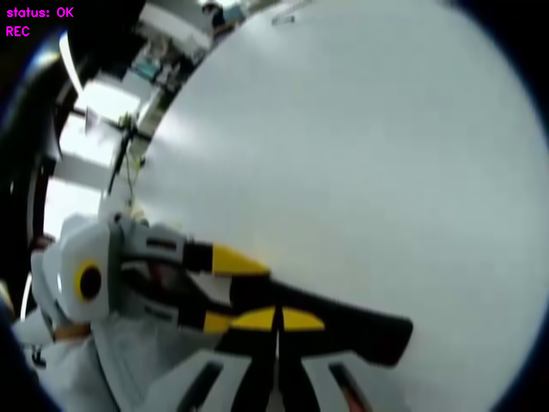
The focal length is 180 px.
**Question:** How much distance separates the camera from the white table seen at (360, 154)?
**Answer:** ~13.1 centimetres

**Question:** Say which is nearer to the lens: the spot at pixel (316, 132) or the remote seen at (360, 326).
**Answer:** the remote seen at (360, 326)

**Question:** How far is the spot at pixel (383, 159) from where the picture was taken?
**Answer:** ~12.0 centimetres

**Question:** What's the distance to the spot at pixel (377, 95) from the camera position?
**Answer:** ~12.6 centimetres

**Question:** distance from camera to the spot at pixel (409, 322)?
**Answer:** ~8.3 centimetres

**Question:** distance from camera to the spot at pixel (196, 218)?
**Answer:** ~23.2 centimetres

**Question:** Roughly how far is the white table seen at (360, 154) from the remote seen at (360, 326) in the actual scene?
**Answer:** ~13.1 centimetres

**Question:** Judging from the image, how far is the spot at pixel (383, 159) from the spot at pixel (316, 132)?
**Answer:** ~7.0 centimetres

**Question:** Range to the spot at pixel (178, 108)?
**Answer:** ~43.6 centimetres

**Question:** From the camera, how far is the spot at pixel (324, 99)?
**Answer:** ~15.8 centimetres

